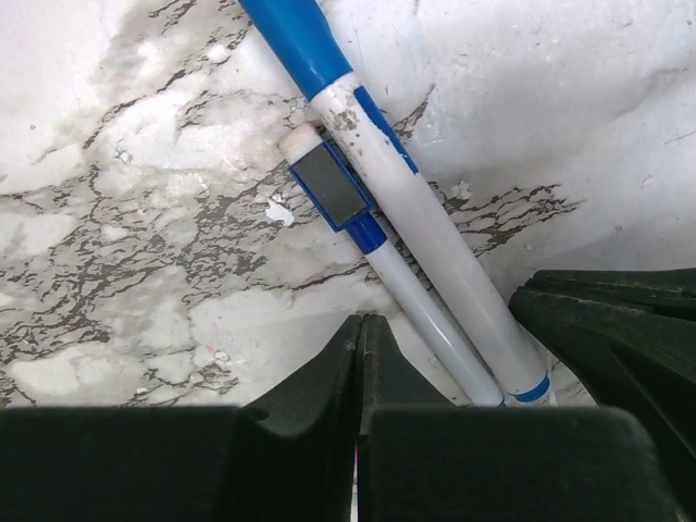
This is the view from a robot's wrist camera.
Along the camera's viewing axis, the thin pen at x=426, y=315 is 144 mm out.
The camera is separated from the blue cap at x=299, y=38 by 122 mm.
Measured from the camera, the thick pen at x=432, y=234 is 133 mm away.
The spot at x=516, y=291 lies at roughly 141 mm from the camera.
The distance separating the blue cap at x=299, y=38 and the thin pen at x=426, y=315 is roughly 85 mm.
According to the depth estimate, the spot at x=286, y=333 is 153 mm from the camera.
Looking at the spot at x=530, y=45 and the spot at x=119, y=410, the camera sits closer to the spot at x=119, y=410.
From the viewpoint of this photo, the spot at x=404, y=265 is 142 mm away.
